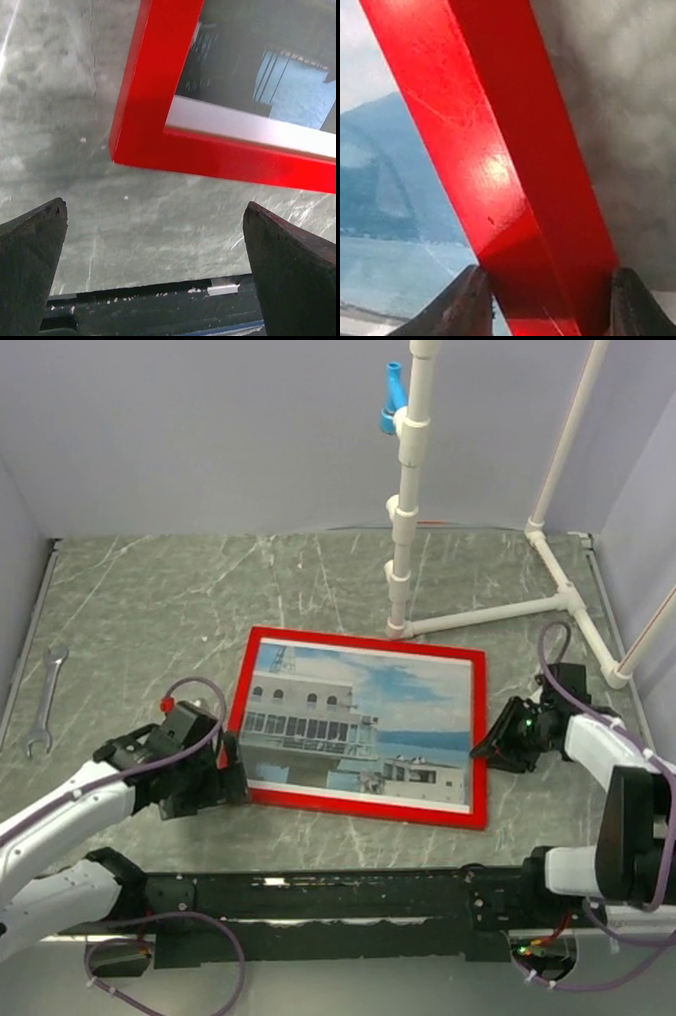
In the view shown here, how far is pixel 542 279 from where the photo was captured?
0.447ft

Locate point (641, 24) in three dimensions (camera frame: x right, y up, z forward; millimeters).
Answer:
(23, 25, 115)

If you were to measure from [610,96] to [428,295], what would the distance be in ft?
0.289

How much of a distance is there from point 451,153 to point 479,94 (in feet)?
0.056

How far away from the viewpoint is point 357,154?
17.3cm

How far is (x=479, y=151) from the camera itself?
12.7cm

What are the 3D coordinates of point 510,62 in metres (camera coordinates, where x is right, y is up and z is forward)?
(0.001, 0.019, 0.122)

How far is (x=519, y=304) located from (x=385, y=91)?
56mm

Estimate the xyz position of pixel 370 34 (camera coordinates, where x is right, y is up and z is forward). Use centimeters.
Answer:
(-2.9, 2.8, 14.7)

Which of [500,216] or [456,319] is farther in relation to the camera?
[500,216]

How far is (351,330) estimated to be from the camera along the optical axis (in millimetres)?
226

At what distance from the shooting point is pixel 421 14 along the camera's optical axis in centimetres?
11.8

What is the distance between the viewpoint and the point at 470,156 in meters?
0.129

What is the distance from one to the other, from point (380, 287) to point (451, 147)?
84 mm

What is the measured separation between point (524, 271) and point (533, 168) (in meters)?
0.024

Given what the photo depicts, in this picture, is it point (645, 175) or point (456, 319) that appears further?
point (645, 175)

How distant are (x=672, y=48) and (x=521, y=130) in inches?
1.22

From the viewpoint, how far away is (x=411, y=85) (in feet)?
0.422

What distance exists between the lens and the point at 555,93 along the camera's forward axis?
0.426 ft

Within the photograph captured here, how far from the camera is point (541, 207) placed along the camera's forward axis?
129mm
